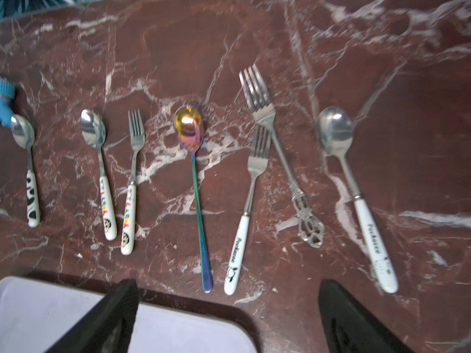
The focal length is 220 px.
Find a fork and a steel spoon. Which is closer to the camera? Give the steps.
Fork: at (252, 82), depth ≈ 28.6 cm
Steel spoon: at (23, 131), depth ≈ 35.8 cm
Compare the depths: 28.6 < 35.8
Closer: fork
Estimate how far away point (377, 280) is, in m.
0.211
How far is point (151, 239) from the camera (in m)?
0.281
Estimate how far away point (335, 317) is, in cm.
8.2
